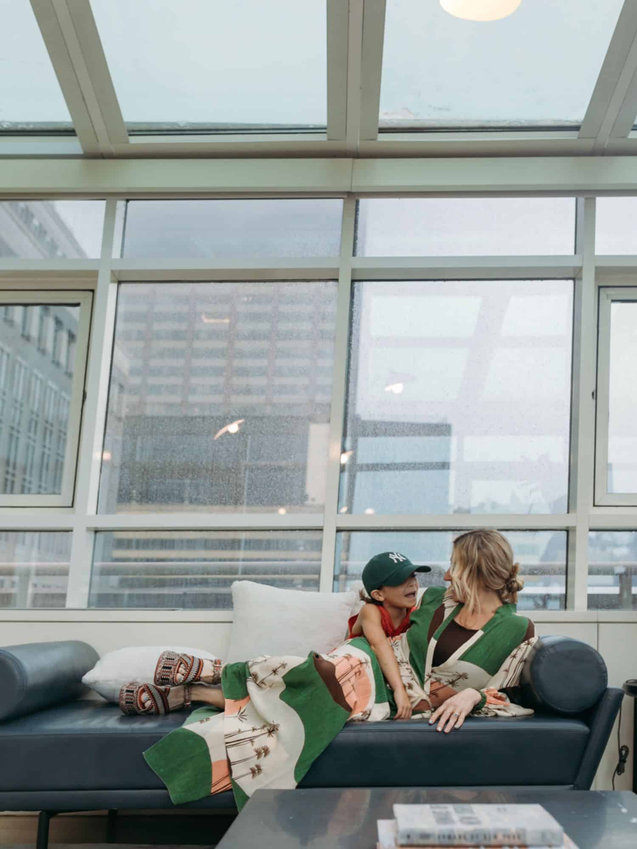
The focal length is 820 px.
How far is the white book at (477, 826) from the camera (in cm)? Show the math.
Edge pixels: (395, 826), (561, 826)
Real span ≈ 27.3 cm
Span in the image = 561 - 395 = 166 px
Depth = focal length * real span / span in the image = 820 * 27.3 / 166 = 134.9 cm
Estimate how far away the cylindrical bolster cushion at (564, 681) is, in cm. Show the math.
Edge pixels: (520, 676), (607, 676)
Real span ≈ 26.3 cm
Span in the image = 607 - 520 = 87 px
Depth = focal length * real span / span in the image = 820 * 26.3 / 87 = 247.9 cm
